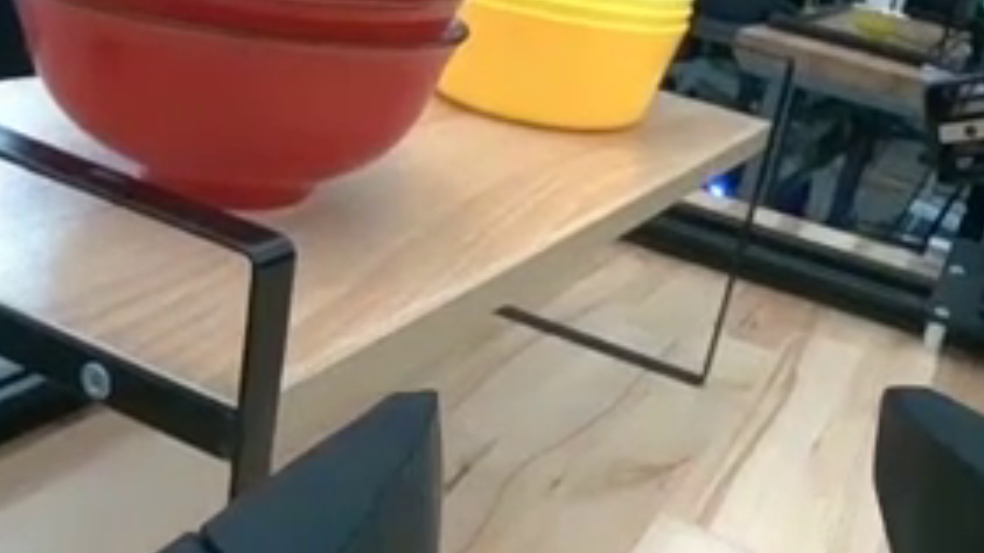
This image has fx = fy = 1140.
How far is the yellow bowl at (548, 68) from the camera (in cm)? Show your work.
True size ≈ 4.5 cm
Edges: (556, 128), (567, 17)
Size in pixels = √((567 − 556)² + (128 − 17)²) = 112 px
Depth = focal length × true size / size in pixels = 1140 × 4.5 / 112 = 45.8 cm
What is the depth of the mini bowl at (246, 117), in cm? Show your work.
True size ≈ 9.0 cm
Edges: (37, 66), (406, 129)
Size in pixels = √((406 − 37)² + (129 − 66)²) = 374 px
Depth = focal length × true size / size in pixels = 1140 × 9.0 / 374 = 27.4 cm
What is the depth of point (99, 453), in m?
0.442
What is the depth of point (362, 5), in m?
0.259
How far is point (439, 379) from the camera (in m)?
0.560
